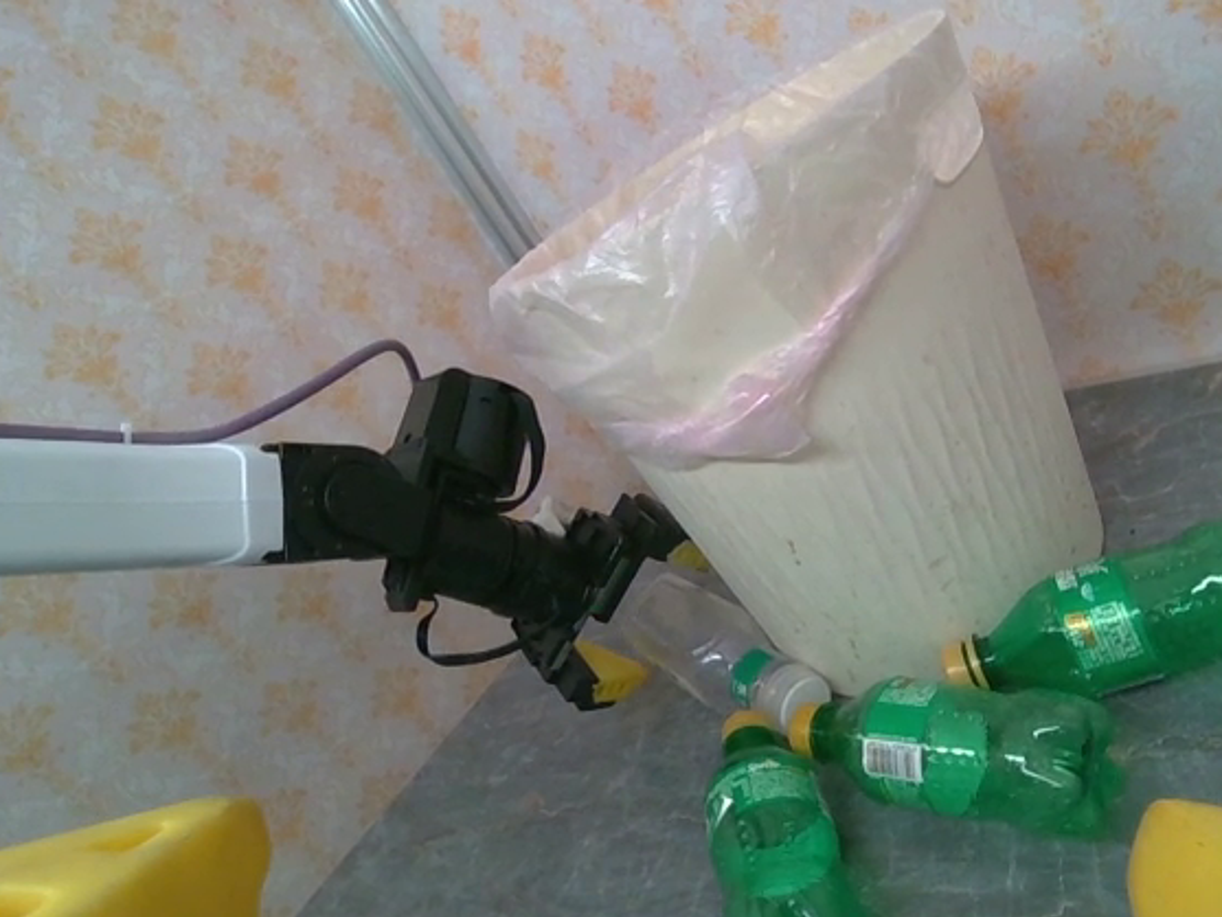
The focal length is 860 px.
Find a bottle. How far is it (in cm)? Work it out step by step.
Position in the image: (1117, 624)
Endpoints: (1103, 559), (1144, 680)
Size in pixels = √((1144 - 1103)² + (680 - 559)²) = 128 px
Physical size ≈ 5.8 cm
Depth = focal length · physical size / size in pixels = 860 · 5.8 / 128 = 39.0 cm
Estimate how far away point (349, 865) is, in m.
0.657
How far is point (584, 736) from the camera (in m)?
0.631
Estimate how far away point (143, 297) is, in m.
0.669
